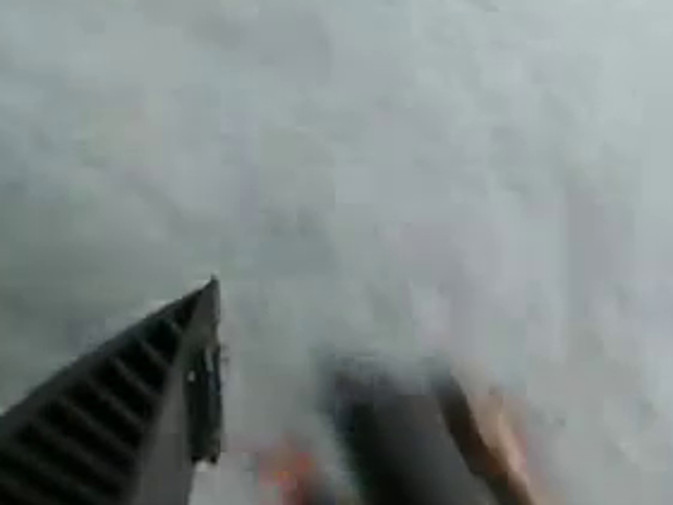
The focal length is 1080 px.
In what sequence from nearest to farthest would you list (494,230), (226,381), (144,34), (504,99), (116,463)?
1. (116,463)
2. (226,381)
3. (144,34)
4. (494,230)
5. (504,99)

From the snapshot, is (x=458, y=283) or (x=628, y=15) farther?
(x=628, y=15)

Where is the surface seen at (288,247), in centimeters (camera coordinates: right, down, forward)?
(-1.0, -0.1, 23.2)

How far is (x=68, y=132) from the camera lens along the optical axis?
215 millimetres

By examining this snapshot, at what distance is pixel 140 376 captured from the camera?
12.3 cm

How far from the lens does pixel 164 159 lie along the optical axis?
0.738 feet

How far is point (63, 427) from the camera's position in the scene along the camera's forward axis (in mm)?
111

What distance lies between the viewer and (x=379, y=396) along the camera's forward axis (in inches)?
8.82

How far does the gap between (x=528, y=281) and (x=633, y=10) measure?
127 millimetres

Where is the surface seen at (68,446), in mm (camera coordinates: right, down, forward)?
(-26, 19, 105)

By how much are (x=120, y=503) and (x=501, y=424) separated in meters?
0.15

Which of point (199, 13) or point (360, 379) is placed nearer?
point (360, 379)

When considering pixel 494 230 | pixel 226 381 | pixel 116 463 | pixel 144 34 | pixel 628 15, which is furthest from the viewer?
pixel 628 15

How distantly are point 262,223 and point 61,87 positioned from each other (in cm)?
5.1

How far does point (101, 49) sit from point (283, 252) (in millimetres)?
59

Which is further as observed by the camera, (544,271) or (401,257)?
(544,271)

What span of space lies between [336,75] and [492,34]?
0.204 ft

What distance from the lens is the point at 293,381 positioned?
0.22 metres

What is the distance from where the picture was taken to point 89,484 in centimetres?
10.2

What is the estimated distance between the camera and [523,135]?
0.29 meters

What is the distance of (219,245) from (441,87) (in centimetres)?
9.0

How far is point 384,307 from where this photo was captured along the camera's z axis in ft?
0.78

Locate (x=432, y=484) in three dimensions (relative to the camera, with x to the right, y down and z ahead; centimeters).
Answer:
(1.8, 4.4, 21.2)
